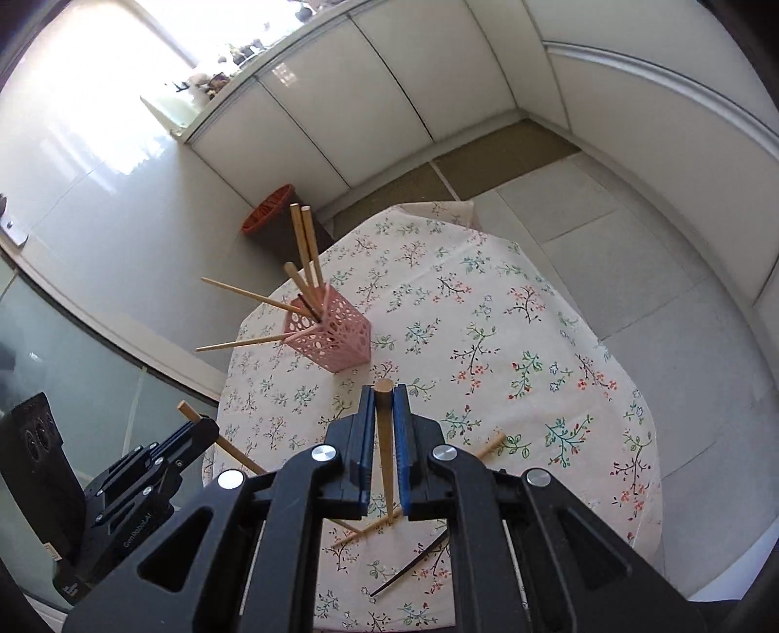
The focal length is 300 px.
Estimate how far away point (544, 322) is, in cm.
29.8
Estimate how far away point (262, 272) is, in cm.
110.2
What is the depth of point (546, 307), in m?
0.313
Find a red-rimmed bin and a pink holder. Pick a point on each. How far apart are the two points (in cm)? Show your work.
Red-rimmed bin: at (268, 225), depth: about 95.9 cm
Pink holder: at (336, 344), depth: about 37.1 cm
Gap across the image: about 50.2 cm
Depth gap = 95.9 - 37.1 = 58.8 cm
Distance = sqrt(gap across the image^2 + depth gap^2) = sqrt(50.2^2 + 58.8^2) = 77.3 cm
